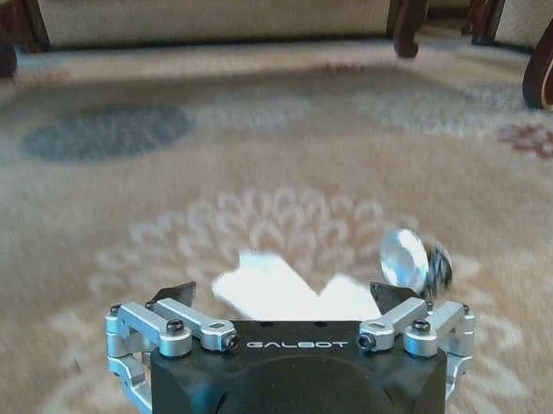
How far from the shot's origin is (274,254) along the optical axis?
1.468 ft

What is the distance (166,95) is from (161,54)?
696 mm

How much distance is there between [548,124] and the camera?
83.5 cm

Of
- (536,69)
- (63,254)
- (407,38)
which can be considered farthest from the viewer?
(407,38)

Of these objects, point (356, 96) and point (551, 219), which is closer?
point (551, 219)

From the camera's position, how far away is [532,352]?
0.332 metres

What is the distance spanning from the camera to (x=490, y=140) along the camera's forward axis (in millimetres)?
755

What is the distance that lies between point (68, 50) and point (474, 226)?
1.892 metres

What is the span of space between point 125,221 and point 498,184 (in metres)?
0.578

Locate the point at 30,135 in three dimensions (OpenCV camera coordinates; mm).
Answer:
(-552, -161, 800)

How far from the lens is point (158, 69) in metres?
1.363

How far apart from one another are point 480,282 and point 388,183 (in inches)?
9.25

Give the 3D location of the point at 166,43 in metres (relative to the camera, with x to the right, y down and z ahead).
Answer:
(-0.537, -0.796, 1.759)

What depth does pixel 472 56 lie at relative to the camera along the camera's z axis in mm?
1532

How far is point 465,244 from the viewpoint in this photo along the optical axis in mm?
464

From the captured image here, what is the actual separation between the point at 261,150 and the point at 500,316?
0.482 meters

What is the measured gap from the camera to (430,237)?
0.477m

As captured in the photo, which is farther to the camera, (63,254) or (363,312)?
(63,254)

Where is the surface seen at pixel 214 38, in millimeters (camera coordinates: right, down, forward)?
(-308, -830, 1791)

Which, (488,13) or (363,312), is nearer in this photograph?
(363,312)

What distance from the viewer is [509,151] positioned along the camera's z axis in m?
0.708

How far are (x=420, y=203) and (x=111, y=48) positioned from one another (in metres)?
1.726

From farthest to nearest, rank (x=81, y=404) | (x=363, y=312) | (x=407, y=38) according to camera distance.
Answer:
(x=407, y=38) → (x=363, y=312) → (x=81, y=404)
